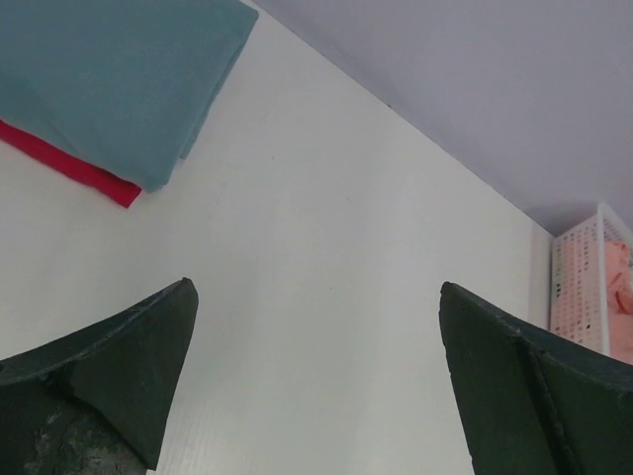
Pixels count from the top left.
The point at [516, 276] has a depth from the camera of 69.3 cm.
Out of the point at [540, 270] and the point at [46, 156], the one further from the camera is the point at [540, 270].
The distance from the camera to the point at [481, 145] is 65.1 cm.
How much farther the point at [409, 116] is than the point at [279, 351] from the camera: 22.6 cm.
The camera is separated from the point at [538, 137] by 61.6 cm.
Measured point to point, the point at [279, 351] and the point at [540, 270] are 55.8 cm apart.
The 3D distance between the point at [481, 145] and the point at [409, 116] comes to 12.5 cm.
The distance separating the point at [538, 137] and the point at [516, 276] is roughly 22.3 cm.
